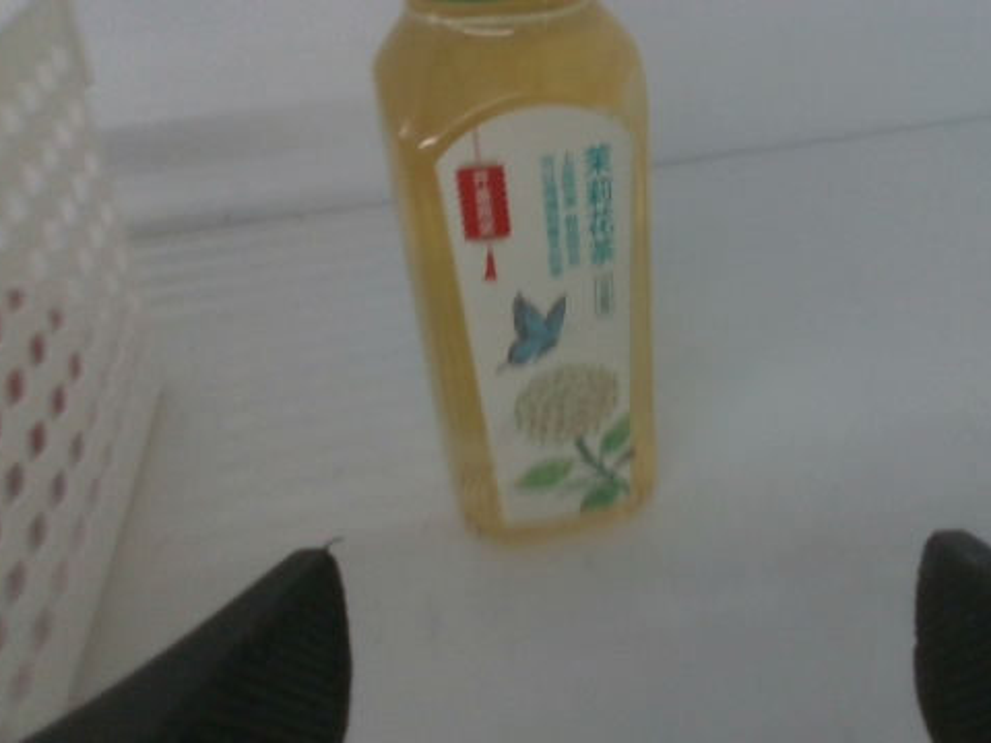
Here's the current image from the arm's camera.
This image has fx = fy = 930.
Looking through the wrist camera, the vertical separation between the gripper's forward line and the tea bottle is 0.009 metres up.
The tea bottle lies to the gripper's left.
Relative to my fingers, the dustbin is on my left.
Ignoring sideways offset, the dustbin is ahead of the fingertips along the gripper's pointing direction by 0.132 metres.
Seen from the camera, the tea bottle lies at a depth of 0.215 metres.
